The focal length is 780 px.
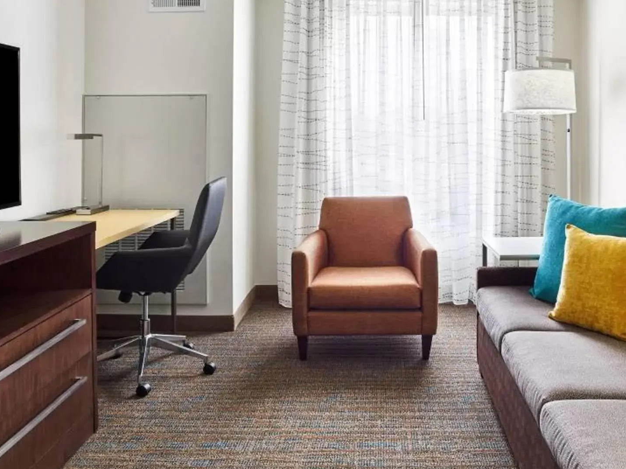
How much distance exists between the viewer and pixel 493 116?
213 inches

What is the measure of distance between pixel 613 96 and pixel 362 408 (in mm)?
2657

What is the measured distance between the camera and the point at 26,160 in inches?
159

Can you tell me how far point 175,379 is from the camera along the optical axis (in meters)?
3.85

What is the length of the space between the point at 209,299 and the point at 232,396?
136cm

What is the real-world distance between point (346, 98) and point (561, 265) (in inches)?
103

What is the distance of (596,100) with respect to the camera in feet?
16.7

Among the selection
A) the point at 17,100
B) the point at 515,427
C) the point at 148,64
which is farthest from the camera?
the point at 148,64

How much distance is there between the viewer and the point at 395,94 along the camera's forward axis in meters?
5.48

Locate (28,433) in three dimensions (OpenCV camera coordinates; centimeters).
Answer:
(-87, 62, 251)

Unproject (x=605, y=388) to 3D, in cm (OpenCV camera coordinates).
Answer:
(85, 45, 218)

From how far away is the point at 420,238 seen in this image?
4.33 meters

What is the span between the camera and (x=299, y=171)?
18.0 feet

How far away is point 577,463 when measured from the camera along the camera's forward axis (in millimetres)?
1730

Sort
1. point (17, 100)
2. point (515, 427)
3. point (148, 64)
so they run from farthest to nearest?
point (148, 64)
point (17, 100)
point (515, 427)

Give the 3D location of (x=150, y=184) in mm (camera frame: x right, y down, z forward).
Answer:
(-965, -301, 4833)

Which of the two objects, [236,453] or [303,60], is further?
[303,60]

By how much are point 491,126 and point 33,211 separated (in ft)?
9.92

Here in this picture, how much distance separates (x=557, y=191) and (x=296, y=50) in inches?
82.9

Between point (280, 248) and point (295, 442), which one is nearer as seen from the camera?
point (295, 442)

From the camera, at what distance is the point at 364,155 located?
553cm

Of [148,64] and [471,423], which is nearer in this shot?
[471,423]

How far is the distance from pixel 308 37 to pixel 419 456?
11.3 ft
